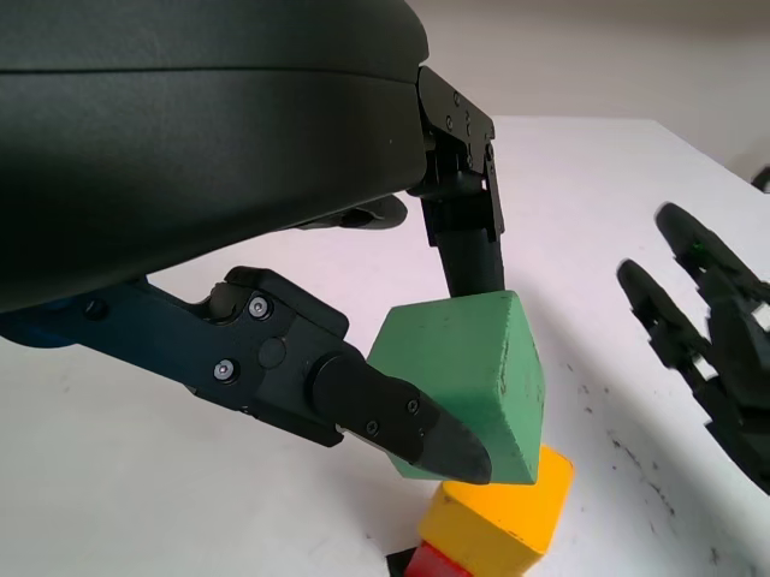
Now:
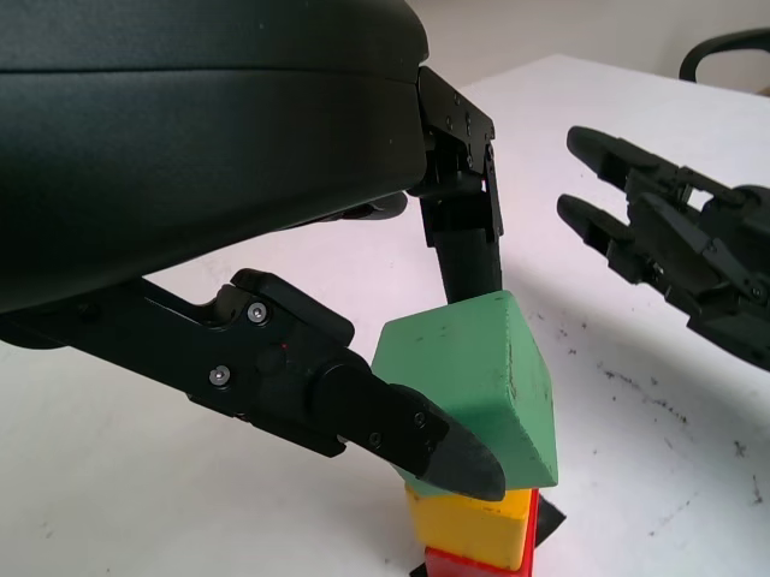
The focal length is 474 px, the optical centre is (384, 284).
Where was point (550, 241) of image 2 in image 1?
[596, 299]
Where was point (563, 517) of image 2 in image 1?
[541, 556]
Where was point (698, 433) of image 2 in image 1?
[681, 528]
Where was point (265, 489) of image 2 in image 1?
[269, 431]
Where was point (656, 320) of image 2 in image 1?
[673, 410]
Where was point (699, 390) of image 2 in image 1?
[693, 489]
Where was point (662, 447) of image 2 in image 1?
[645, 528]
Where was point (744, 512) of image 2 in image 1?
out of view
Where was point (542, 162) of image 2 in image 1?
[608, 222]
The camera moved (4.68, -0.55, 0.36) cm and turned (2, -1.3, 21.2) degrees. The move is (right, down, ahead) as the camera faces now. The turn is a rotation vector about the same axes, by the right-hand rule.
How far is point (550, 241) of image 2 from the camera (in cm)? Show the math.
Match in image 1: (596, 299)
Lens distortion: small
Corrected for the turn = (596, 299) rotated by (-2, 1.3, -21.2) degrees = (603, 235)
Shift in x = 603 - 550 = 53 px
Pixels from centre = 603 - 384 = 219 px
Depth = (focal length * move right - pixels from centre * move ahead) / shift = (474 * 4.68 - 219 * 0.36) / 53 = (2218.32 - 78.84) / 53 = 2139.48 / 53 = 40.4 cm
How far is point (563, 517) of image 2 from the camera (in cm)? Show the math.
Match in image 1: (541, 556)
Lens distortion: small
Corrected for the turn = (541, 556) rotated by (-2, 1.3, -21.2) degrees = (650, 501)
Shift in x = 650 - 563 = 87 px
Pixels from centre = 650 - 384 = 266 px
Depth = (focal length * move right - pixels from centre * move ahead) / shift = (474 * 4.68 - 266 * 0.36) / 87 = (2218.32 - 95.76) / 87 = 2122.56 / 87 = 24.4 cm
